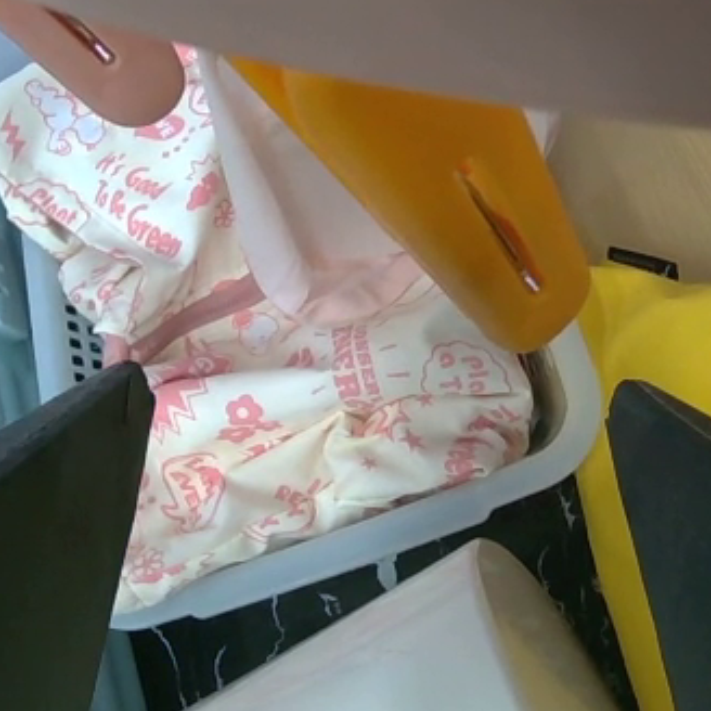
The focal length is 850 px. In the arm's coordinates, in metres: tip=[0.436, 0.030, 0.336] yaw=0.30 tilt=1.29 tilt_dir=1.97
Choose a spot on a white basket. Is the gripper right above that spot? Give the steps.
White basket: pixel (63, 341)
Going straight down, the gripper lands at: (592, 562)
Gap right in the picture ≈ -0.254 m
Gap up in the picture ≈ 0.114 m
Picture right, in the arm's axes = (cos(yaw), sin(yaw)) = (cos(0.30), sin(0.30)) = (0.955, 0.296)
Picture up, in the arm's axes = (-sin(yaw), cos(yaw)) = (-0.296, 0.955)
Move = gap right * picture right + gap up * picture up = -0.254 * (0.955, 0.296) + 0.114 * (-0.296, 0.955) = (-0.276, 0.034) m
New position = tip + move = (0.436, 0.030) + (-0.276, 0.034) = (0.160, 0.064) m
Distance to move = sqrt((-0.276)^2 + 0.034^2) = 0.278 m
Lined up (within 0.02 m)? 0.278 >= 0.02, so no
